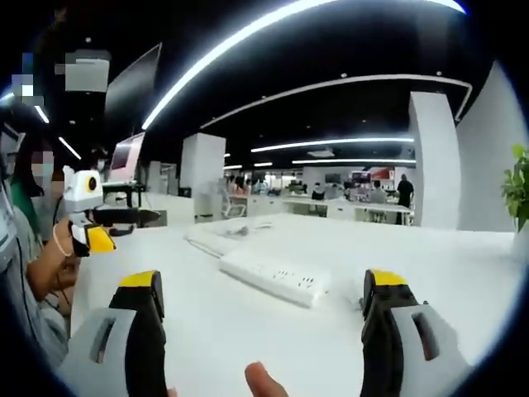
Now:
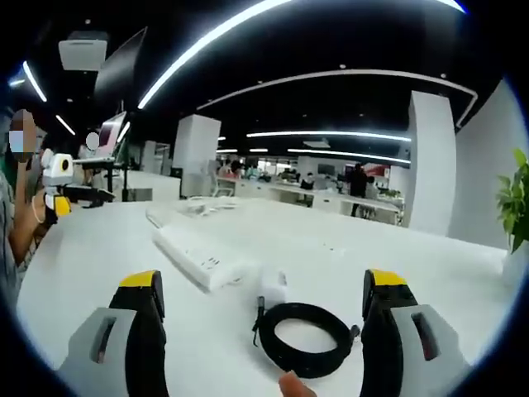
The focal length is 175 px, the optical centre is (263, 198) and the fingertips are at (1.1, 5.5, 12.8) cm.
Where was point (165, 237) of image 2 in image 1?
[228, 263]
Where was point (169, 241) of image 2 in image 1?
[233, 265]
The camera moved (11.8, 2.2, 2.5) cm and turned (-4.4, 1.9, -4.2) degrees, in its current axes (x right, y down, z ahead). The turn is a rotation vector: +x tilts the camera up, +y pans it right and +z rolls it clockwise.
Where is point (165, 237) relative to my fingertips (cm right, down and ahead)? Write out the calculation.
Same point in image 1: (228, 263)
Lens distortion: too large to triangulate
Estimated depth ≈ 28.7 cm
Right of the camera ≈ -18.3 cm
Down from the camera ≈ 7.5 cm
From the fingertips = (right, down, depth) − fingertips = (-18.3, 7.5, 28.7) − (1.1, 5.5, 12.8) = (-19.4, 2.0, 15.9) cm
Between the fingers? no
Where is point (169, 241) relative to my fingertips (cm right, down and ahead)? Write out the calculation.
Same point in image 1: (233, 265)
Lens distortion: too large to triangulate
Estimated depth ≈ 27.9 cm
Right of the camera ≈ -17.1 cm
Down from the camera ≈ 7.8 cm
From the fingertips = (right, down, depth) − fingertips = (-17.1, 7.8, 27.9) − (1.1, 5.5, 12.8) = (-18.2, 2.3, 15.1) cm
Between the fingers? no
